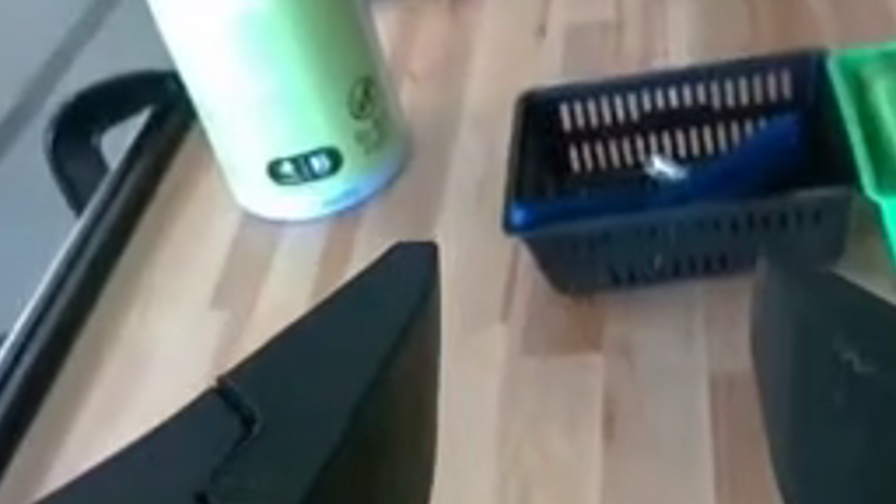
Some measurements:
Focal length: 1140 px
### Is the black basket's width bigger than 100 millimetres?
Yep.

